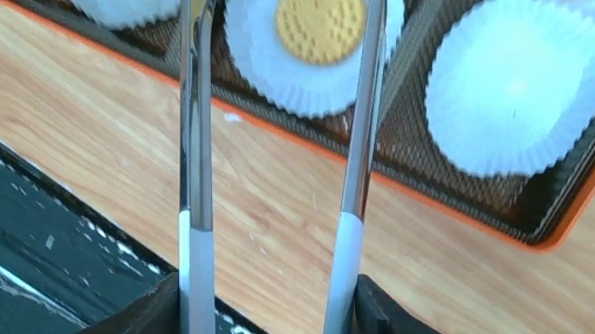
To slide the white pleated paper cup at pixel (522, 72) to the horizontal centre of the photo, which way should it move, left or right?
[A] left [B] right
A
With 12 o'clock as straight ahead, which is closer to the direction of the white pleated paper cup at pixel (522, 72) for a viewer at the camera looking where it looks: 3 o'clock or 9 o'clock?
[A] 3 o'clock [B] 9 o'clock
A
